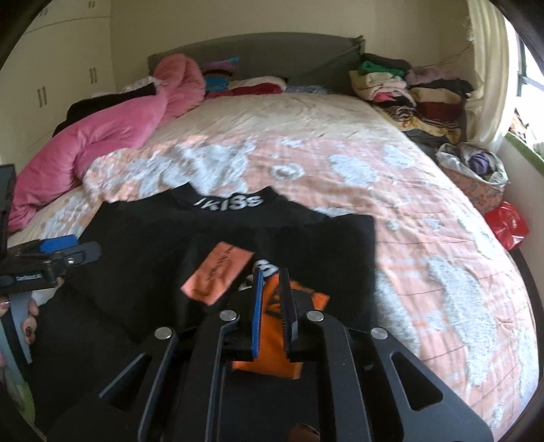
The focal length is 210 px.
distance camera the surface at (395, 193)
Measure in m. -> 0.316 m
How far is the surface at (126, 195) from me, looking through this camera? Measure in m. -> 0.333 m
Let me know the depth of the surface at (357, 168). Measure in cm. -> 38.4 cm
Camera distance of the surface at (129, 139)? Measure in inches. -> 20.5 in
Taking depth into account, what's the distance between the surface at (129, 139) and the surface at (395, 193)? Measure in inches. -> 29.0 in
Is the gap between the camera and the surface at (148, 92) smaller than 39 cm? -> no
